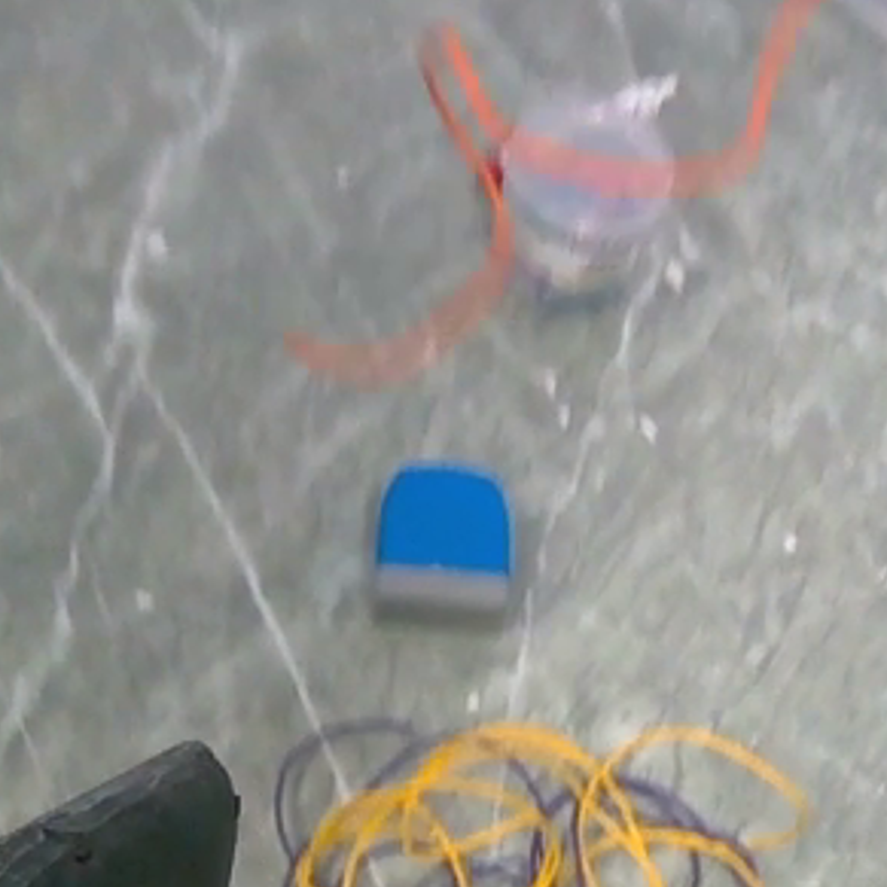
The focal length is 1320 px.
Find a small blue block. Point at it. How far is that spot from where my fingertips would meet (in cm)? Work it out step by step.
Where the fingertips would meet: pixel (567, 776), depth ≈ 14.9 cm
Small blue block: pixel (440, 522), depth ≈ 42.8 cm
Ahead = object depth - fingertip depth = 42.8 - 14.9 = 27.9 cm
Right of the fingertips ≈ -5.2 cm
Down from the fingertips ≈ -4.9 cm
Distance = √(ahead² + right² + down²) = √(27.9² + (-5.2)² + (-4.9)²) = 28.8 cm
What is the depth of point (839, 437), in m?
0.510
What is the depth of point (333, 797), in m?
0.403
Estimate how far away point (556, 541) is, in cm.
46.1
